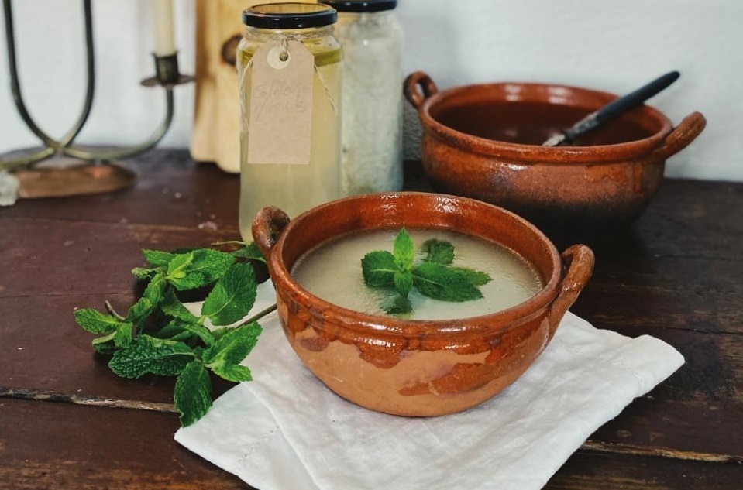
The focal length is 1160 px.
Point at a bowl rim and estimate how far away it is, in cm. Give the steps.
Pixel: (417, 326)
Opposite edges: (270, 268), (556, 291)
Apparent span = √((556 - 270)² + (291 - 268)²) = 287 px
Actual span ≈ 15.6 cm
Depth = focal length × actual span / apparent span = 1160 × 15.6 / 287 = 63.1 cm
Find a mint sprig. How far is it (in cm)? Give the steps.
Pixel: (181, 328)
Opposite edges: (118, 375), (262, 260)
Apparent span = √((262 - 118)² + (375 - 260)²) = 184 px
Actual span ≈ 11.4 cm
Depth = focal length × actual span / apparent span = 1160 × 11.4 / 184 = 71.9 cm
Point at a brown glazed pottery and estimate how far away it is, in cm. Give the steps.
Pixel: (417, 346)
Opposite edges: (276, 292), (559, 320)
Apparent span = √((559 - 276)² + (320 - 292)²) = 284 px
Actual span ≈ 16.0 cm
Depth = focal length × actual span / apparent span = 1160 × 16.0 / 284 = 65.4 cm
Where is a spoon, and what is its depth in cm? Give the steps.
Pixel: (613, 110)
Opposite edges: (543, 145), (679, 74)
Apparent span = √((679 - 543)² + (145 - 74)²) = 153 px
Actual span ≈ 11.8 cm
Depth = focal length × actual span / apparent span = 1160 × 11.8 / 153 = 89.5 cm
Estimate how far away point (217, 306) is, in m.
0.72
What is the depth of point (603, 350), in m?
0.73
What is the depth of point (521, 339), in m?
0.65
